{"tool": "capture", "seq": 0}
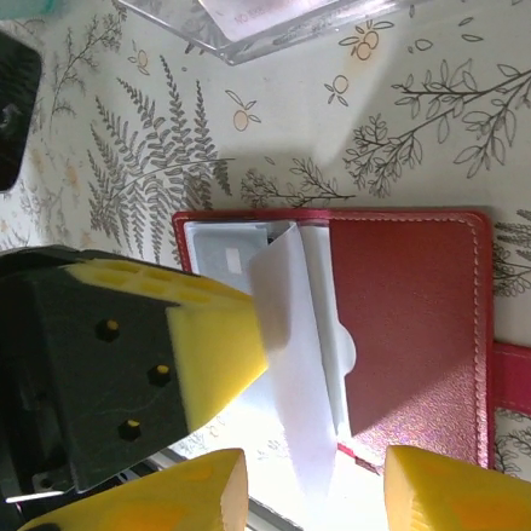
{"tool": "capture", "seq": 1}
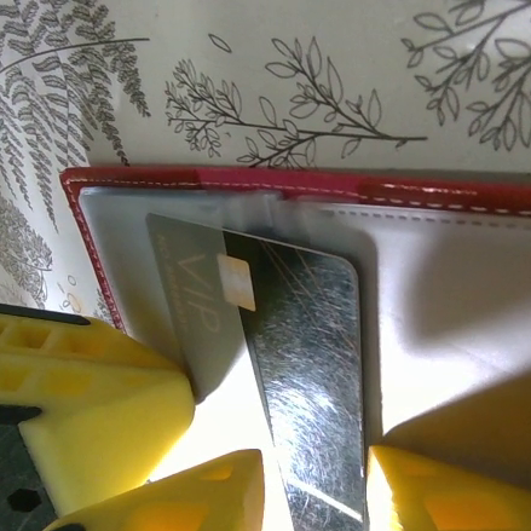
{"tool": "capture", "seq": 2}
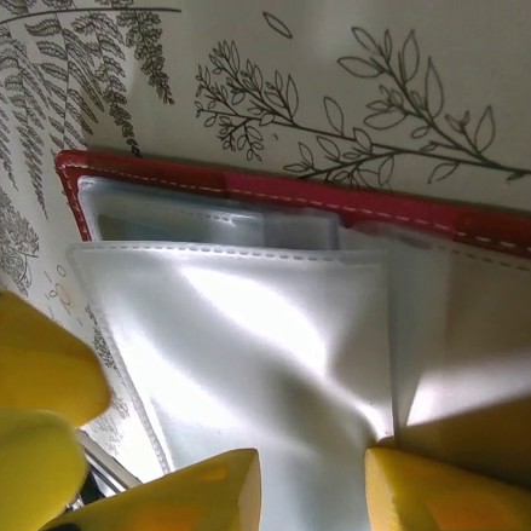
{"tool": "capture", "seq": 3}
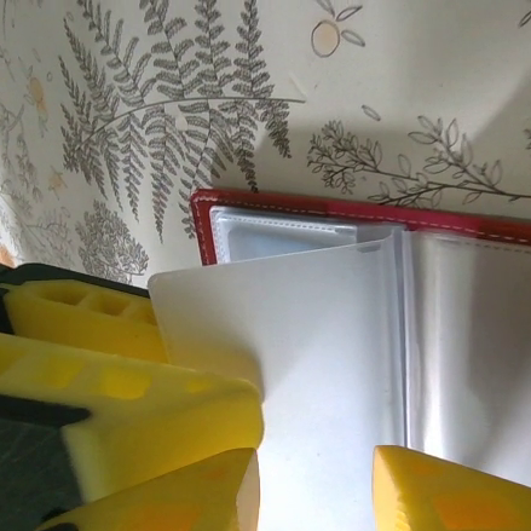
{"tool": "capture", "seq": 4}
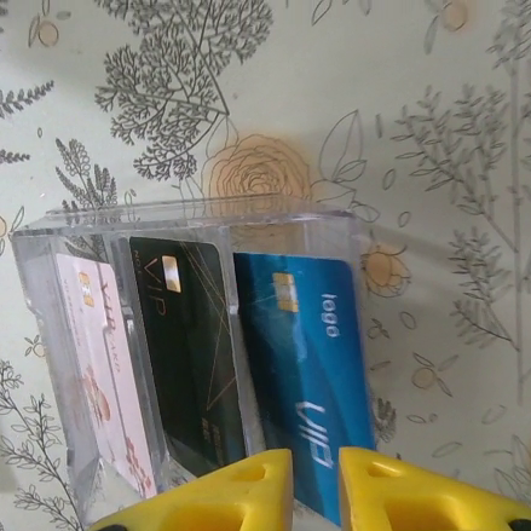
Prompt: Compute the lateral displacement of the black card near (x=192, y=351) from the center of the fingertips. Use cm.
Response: left by 3.7 centimetres

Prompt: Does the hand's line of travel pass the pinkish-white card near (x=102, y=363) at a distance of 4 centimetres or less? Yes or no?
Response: no

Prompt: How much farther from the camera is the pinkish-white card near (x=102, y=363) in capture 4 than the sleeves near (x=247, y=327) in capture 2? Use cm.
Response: 7.9 centimetres

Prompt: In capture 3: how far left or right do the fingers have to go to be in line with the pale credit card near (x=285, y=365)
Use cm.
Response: left by 0.7 centimetres

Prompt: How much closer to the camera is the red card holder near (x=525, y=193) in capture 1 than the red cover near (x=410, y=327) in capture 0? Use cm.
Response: 9.5 centimetres

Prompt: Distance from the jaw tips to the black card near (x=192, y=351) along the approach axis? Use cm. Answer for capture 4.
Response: 5.3 centimetres

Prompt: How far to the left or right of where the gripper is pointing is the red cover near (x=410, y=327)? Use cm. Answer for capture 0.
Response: right by 3.2 centimetres

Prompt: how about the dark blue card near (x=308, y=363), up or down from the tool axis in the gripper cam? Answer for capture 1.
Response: up

